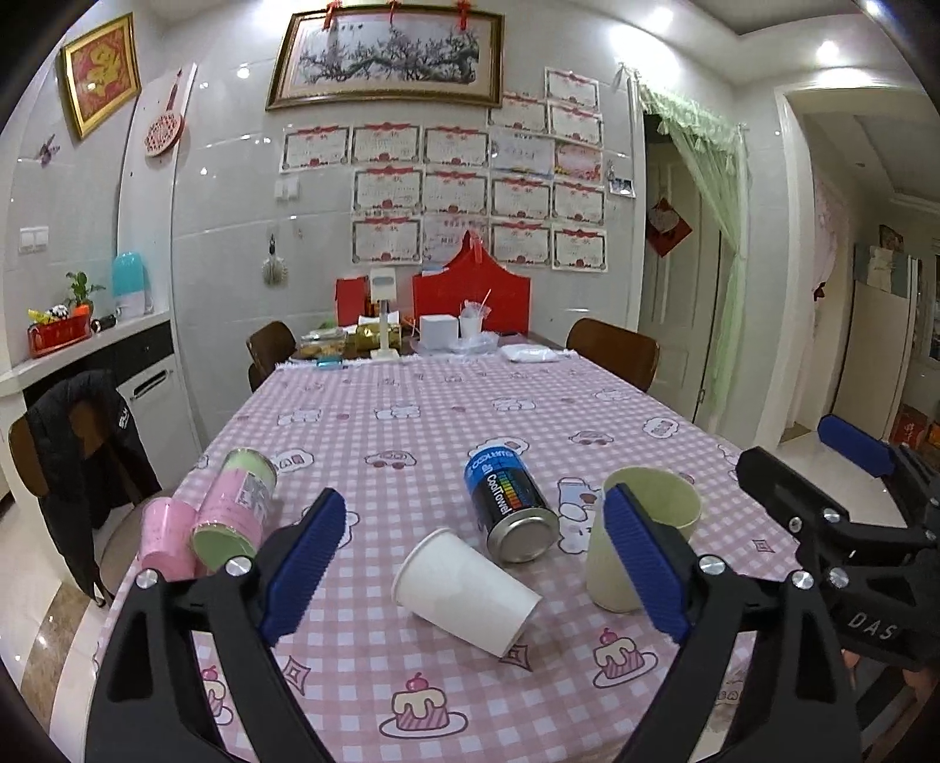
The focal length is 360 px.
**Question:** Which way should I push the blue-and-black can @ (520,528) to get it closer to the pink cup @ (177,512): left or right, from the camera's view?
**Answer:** left

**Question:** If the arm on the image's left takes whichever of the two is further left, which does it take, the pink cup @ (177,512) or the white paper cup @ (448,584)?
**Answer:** the pink cup

